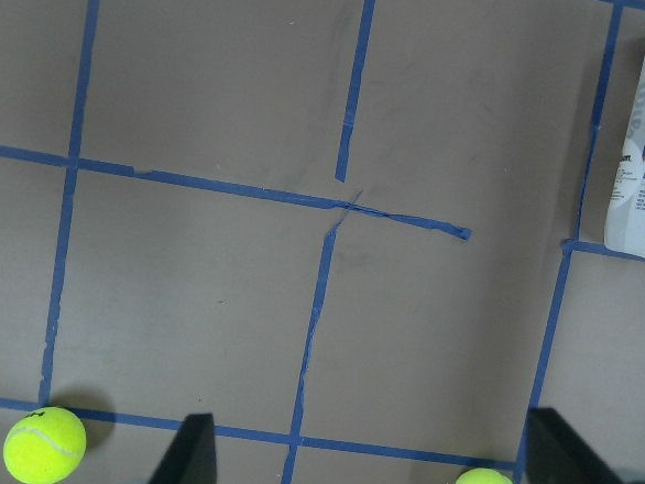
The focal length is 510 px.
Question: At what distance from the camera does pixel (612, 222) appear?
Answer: Approx. 0.468 m.

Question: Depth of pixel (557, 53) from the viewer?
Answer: Approx. 0.483 m.

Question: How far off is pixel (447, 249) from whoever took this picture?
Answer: Approx. 0.498 m.

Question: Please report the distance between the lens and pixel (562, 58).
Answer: Approx. 0.484 m.

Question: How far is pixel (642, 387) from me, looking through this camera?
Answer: Approx. 0.529 m.

